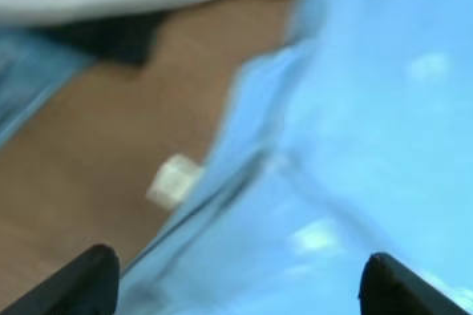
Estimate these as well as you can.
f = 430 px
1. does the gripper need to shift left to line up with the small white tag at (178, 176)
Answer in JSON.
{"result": true}
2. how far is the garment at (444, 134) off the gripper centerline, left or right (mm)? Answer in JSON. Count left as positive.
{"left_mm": -141}
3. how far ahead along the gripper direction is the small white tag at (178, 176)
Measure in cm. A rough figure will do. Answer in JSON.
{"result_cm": 17}
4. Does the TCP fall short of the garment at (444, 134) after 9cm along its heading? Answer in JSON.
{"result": true}
